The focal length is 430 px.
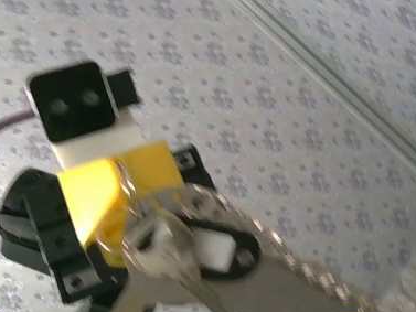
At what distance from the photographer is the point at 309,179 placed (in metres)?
0.866

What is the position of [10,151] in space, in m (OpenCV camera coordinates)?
(-0.346, -0.007, 0.779)

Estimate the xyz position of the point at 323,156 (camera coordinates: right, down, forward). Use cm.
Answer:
(23.9, 0.0, 87.5)

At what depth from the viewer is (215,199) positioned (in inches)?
6.87

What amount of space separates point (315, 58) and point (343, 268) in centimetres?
43.2

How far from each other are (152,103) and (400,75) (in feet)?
1.483

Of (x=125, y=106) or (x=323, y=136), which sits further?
(x=323, y=136)

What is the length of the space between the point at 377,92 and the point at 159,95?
16.82 inches

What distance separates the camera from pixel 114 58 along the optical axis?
2.689ft

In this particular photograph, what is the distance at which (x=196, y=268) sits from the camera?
6.55 inches

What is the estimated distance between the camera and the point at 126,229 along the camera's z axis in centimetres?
18.0

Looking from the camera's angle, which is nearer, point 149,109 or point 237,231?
point 237,231

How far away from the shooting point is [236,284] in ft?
0.546

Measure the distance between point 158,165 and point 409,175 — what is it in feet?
2.788

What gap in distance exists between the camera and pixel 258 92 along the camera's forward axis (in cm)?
86.2

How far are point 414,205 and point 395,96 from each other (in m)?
0.258

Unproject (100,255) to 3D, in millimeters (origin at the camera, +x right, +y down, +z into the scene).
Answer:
(-49, 45, 197)

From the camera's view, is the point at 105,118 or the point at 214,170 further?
the point at 214,170

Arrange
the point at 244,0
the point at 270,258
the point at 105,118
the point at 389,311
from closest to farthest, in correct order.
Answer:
1. the point at 270,258
2. the point at 105,118
3. the point at 389,311
4. the point at 244,0

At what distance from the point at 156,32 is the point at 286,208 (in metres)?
0.426

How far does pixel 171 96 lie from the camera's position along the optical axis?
32.82 inches

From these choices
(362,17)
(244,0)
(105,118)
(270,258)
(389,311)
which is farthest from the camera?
(244,0)

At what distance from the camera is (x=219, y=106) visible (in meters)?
0.847
